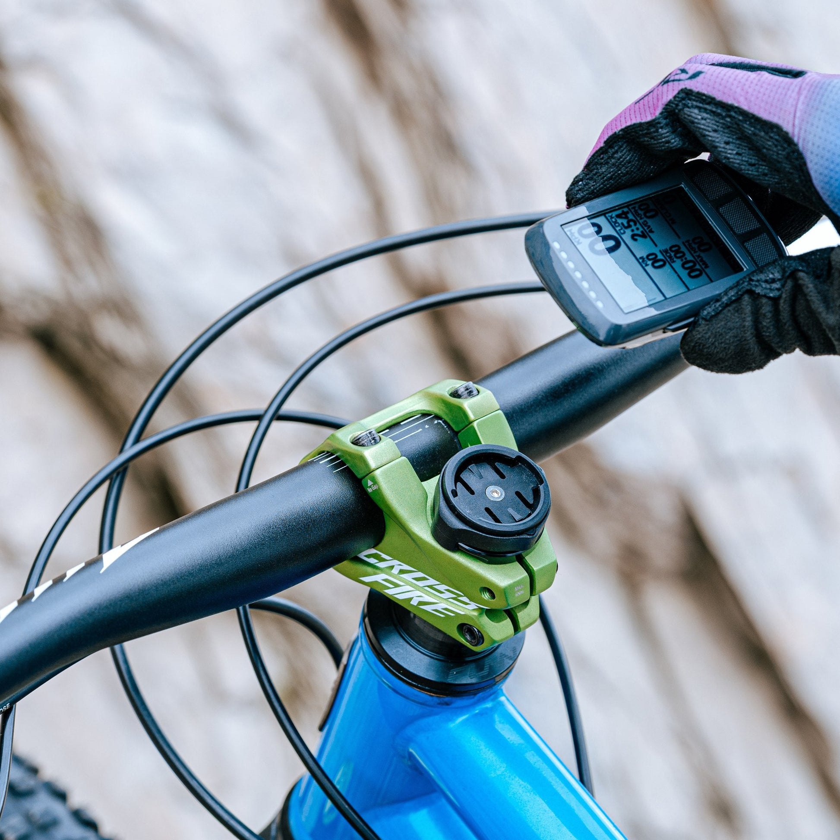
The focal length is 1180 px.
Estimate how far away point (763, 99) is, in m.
0.38
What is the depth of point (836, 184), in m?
0.36
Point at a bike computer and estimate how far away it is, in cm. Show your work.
Position in the image: (651, 254)
Edge pixels: (545, 286), (764, 218)
Size in pixels = √((764 − 545)² + (286 − 218)²) = 229 px
True size ≈ 8.1 cm
Distance from the camera = focal length × true size ÷ size in pixels = 1180 × 8.1 ÷ 229 = 41.7 cm
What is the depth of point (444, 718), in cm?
41.9
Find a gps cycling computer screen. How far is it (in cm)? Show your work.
Position in the image: (653, 248)
Edge pixels: (572, 242), (733, 254)
Size in pixels = √((733 − 572)² + (254 − 242)²) = 161 px
True size ≈ 5.7 cm
Distance from the camera = focal length × true size ÷ size in pixels = 1180 × 5.7 ÷ 161 = 41.8 cm
